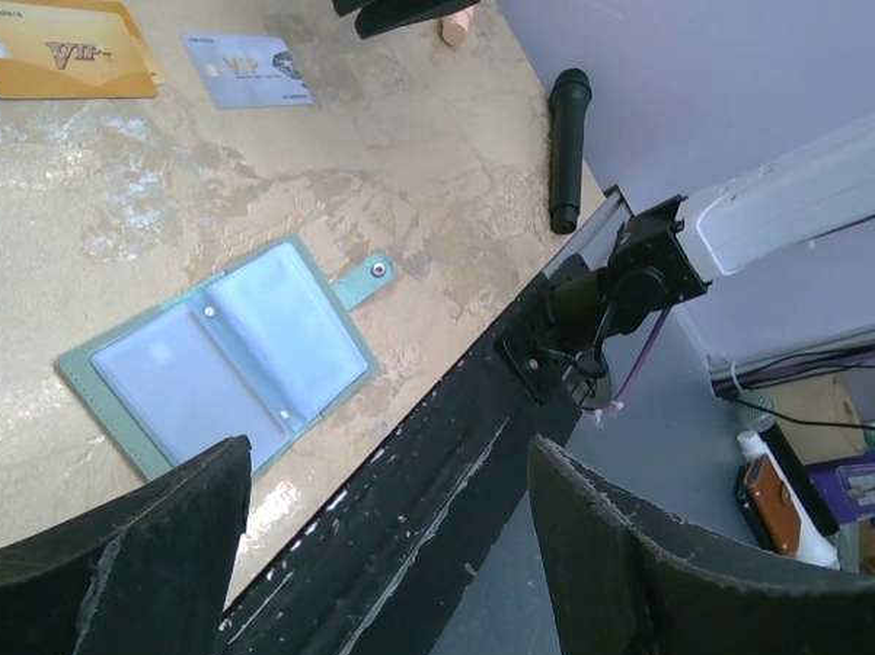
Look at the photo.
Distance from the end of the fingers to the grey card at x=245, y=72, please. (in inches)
13.4 inches
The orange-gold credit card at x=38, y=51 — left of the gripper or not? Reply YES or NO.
YES
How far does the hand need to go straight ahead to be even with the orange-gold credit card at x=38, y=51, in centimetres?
23.7 centimetres
